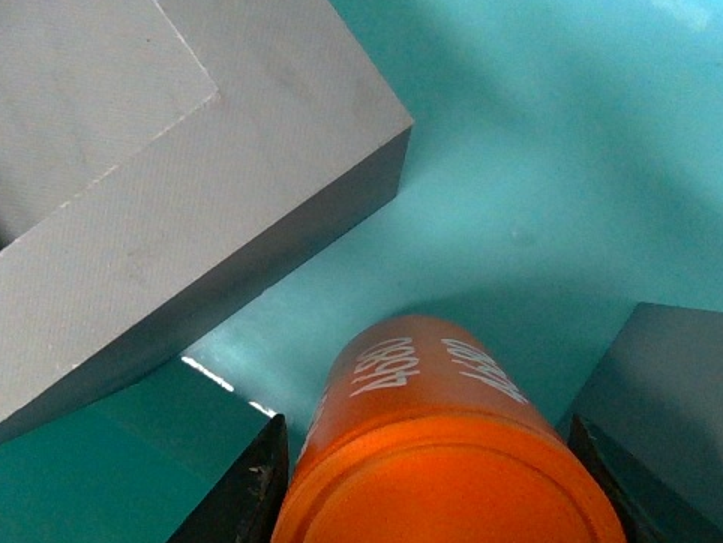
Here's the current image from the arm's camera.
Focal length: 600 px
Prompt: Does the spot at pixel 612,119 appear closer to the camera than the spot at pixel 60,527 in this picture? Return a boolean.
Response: false

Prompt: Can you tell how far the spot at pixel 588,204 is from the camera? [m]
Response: 0.163 m

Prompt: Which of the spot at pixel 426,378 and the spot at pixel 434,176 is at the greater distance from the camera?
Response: the spot at pixel 434,176

